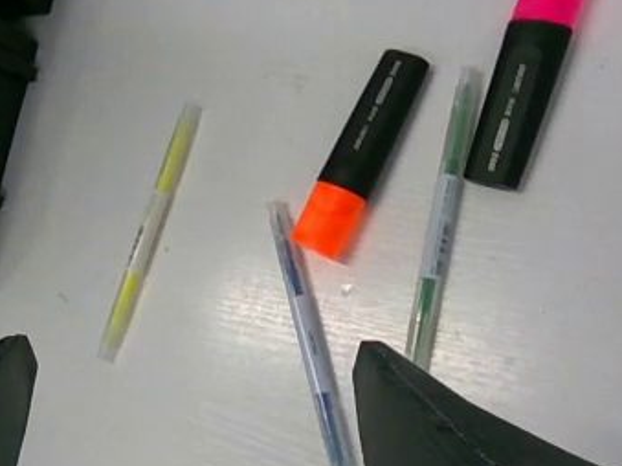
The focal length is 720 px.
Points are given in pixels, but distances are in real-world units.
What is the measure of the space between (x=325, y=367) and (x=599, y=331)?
0.385ft

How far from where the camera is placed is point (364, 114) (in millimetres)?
351

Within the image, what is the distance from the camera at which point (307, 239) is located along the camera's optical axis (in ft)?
1.144

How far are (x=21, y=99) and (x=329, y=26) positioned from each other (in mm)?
219

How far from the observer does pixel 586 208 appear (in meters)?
0.316

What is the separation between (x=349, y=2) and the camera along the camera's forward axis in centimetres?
38.6

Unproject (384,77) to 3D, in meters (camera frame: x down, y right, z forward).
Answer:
(-0.073, 0.034, 0.353)

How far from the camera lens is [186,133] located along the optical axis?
1.325 ft

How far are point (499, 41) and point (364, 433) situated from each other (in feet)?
0.837

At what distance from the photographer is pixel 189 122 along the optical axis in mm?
405

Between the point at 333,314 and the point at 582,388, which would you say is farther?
the point at 333,314

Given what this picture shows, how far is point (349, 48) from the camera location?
379mm

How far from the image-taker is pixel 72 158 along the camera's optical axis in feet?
1.439

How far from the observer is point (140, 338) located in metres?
0.388

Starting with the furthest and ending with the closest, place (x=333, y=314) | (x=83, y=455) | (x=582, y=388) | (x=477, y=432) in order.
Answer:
(x=83, y=455)
(x=333, y=314)
(x=582, y=388)
(x=477, y=432)

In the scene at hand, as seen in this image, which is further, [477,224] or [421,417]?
[477,224]

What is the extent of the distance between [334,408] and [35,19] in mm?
337

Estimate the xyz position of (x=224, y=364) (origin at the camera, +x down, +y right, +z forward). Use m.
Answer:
(0.067, -0.044, 0.364)

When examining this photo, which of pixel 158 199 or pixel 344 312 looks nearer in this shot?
pixel 344 312

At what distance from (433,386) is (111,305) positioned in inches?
12.44

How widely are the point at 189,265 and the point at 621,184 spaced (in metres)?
0.209

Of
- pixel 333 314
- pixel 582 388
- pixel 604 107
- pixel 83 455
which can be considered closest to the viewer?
pixel 582 388

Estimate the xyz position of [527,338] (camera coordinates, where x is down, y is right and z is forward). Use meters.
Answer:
(0.044, 0.089, 0.312)
